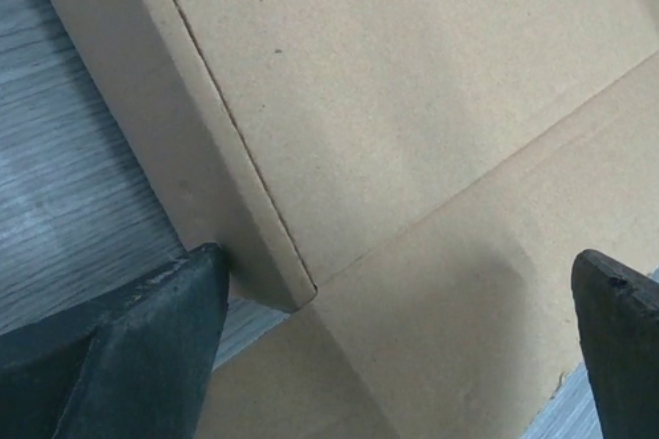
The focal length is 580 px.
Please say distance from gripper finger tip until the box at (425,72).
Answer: That's about 5.1cm.
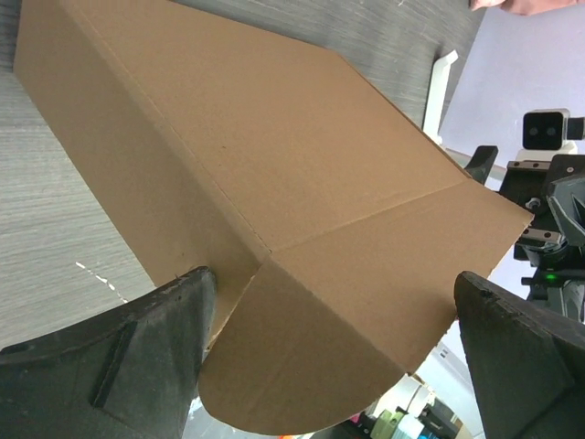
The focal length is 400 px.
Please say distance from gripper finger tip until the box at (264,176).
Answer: That's about 4.6cm.
